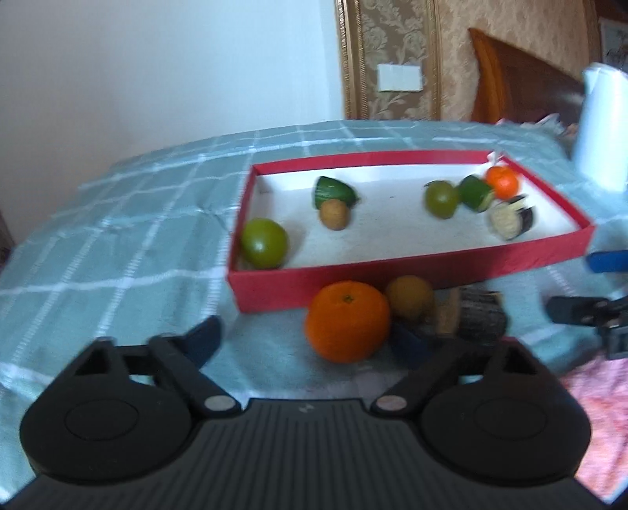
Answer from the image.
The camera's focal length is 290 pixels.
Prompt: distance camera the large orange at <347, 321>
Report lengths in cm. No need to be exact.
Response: Around 13 cm

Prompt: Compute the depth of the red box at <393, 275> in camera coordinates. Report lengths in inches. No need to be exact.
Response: Around 7 in

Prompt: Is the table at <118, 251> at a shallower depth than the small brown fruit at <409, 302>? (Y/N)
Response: N

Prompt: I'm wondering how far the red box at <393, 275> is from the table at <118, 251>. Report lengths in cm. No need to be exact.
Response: Around 26 cm

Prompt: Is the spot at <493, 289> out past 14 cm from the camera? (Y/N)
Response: Y

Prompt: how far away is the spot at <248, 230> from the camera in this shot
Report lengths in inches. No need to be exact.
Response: Around 8 in

